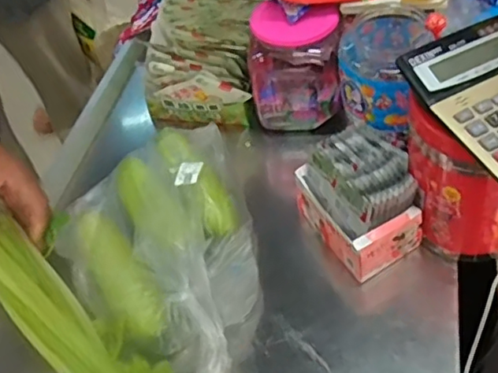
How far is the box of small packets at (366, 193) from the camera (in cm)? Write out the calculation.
Opposite edges: (324, 138), (403, 257)
Physical size ≈ 16.8 cm
Apparent size = sqrt((403 - 324)^2 + (257 - 138)^2) = 143 px
Focal length ≈ 600 px
Distance = focal length * physical size / apparent size = 600 * 16.8 / 143 = 70.5 cm
